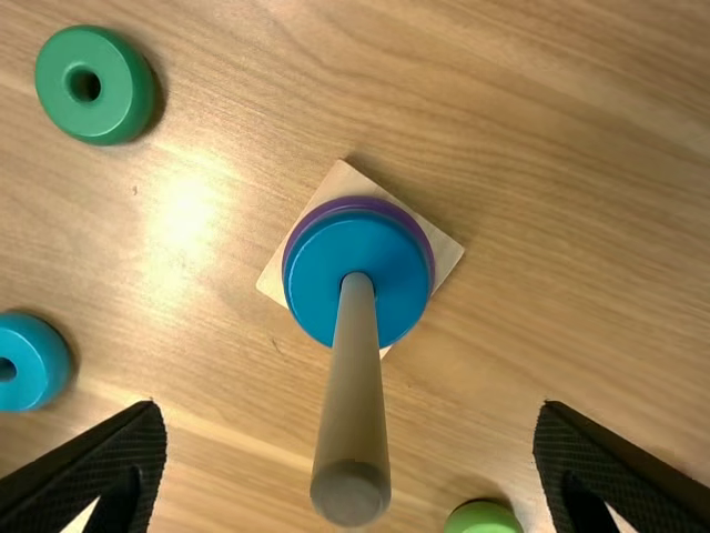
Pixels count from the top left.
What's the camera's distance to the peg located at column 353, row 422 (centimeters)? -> 8.2
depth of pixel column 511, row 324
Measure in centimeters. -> 25.8
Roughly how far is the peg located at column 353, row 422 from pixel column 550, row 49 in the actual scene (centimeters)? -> 22.3
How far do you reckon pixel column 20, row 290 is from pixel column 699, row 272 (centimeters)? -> 40.7
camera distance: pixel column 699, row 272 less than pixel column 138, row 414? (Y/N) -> N.
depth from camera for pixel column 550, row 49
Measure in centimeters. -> 21.9
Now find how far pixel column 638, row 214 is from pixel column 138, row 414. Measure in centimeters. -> 26.2
